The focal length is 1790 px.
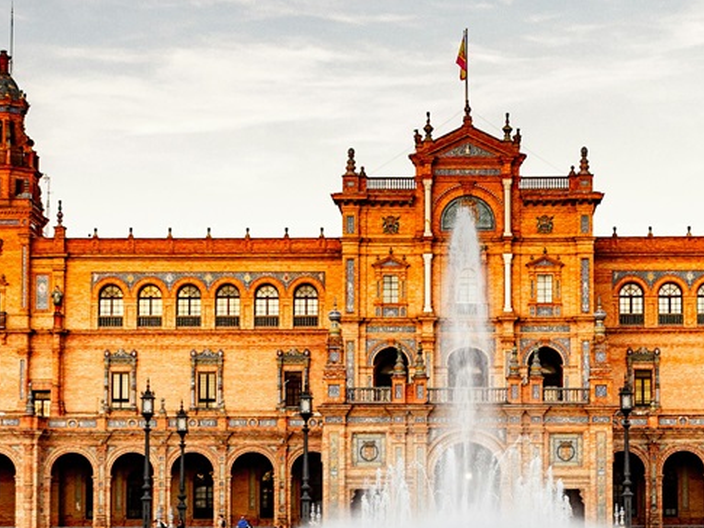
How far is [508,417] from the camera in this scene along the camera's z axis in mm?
75542

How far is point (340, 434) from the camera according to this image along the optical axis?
76.1 meters

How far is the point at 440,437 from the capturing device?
249ft

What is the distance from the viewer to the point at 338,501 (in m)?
75.6

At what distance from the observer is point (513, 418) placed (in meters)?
75.6

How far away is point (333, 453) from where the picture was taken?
76.0m
